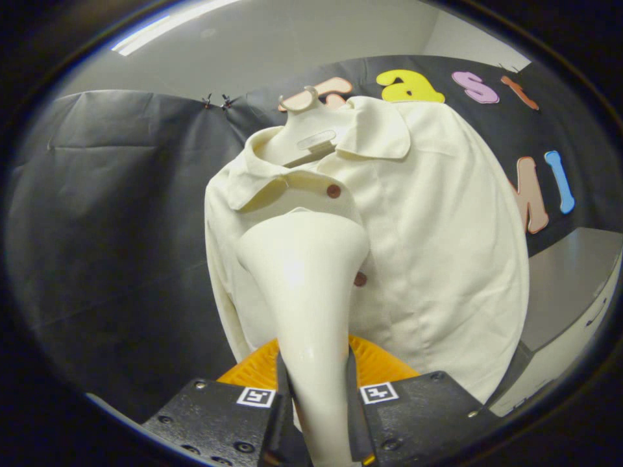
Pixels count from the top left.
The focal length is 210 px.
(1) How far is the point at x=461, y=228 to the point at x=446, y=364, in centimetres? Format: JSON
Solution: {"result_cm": 17.4}
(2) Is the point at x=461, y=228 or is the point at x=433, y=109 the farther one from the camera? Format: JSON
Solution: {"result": "point at x=433, y=109"}
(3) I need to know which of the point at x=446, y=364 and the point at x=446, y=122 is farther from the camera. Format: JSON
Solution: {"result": "point at x=446, y=122"}
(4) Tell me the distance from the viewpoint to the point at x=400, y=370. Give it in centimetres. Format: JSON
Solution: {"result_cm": 7.5}
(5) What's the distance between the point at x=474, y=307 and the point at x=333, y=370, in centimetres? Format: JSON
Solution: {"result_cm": 18.2}
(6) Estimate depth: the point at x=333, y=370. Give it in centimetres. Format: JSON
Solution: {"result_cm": 8.4}
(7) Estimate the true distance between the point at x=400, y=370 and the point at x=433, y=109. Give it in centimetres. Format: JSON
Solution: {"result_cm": 33.7}
